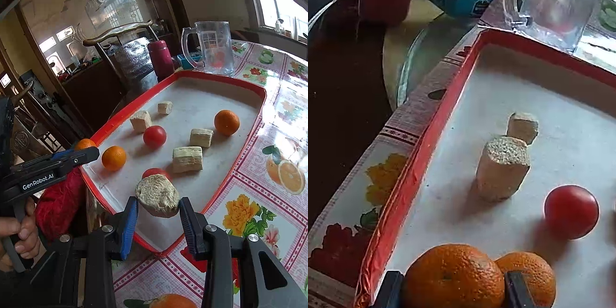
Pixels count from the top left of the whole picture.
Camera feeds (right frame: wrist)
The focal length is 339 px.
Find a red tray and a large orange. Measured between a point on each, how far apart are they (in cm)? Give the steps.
Red tray: at (415, 162), depth ≈ 16.8 cm
Large orange: at (454, 294), depth ≈ 10.2 cm
Gap across the image ≈ 5.0 cm
Depth gap = 16.8 - 10.2 = 6.6 cm
Total distance = √(gap across the image² + depth gap²) = √(5.0² + 6.6²) = 8.3 cm
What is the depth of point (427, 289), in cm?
10.3
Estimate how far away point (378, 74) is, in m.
0.323
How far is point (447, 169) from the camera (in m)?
0.210
